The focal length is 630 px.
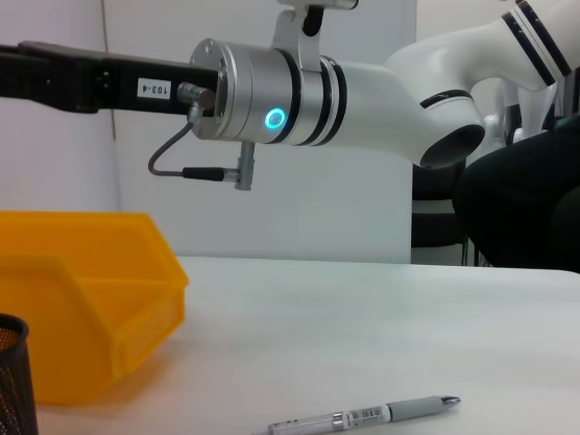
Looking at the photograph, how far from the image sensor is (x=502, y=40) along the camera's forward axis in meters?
0.490

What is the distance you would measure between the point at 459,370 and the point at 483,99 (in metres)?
2.141

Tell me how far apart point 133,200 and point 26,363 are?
563 mm

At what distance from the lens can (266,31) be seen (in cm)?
79.9

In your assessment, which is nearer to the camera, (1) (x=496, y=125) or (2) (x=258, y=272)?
(2) (x=258, y=272)

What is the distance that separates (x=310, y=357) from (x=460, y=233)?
197.5 centimetres

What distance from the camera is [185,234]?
0.877 metres

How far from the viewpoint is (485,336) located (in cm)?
57.3

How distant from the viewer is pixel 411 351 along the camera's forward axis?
547 mm

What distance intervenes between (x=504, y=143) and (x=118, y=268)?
5.880 feet

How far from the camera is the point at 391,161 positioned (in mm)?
799

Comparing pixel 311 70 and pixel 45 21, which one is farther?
pixel 45 21

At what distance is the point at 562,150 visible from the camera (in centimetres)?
116.9

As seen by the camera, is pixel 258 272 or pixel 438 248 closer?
pixel 258 272

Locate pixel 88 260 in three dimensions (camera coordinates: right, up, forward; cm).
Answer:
(-17.8, -3.8, 56.3)

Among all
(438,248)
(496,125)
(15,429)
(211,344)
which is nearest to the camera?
(15,429)

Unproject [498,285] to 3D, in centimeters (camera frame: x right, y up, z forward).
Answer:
(23.2, -7.6, 71.0)

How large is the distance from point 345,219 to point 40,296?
0.463m

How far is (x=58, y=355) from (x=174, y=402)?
89mm

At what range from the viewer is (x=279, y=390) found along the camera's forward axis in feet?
1.575

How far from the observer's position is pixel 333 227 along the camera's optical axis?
0.832 meters

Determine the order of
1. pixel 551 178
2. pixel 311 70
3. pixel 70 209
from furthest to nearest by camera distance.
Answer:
pixel 551 178 > pixel 70 209 > pixel 311 70

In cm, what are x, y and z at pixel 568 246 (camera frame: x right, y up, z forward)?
(47.2, -5.0, 108.7)
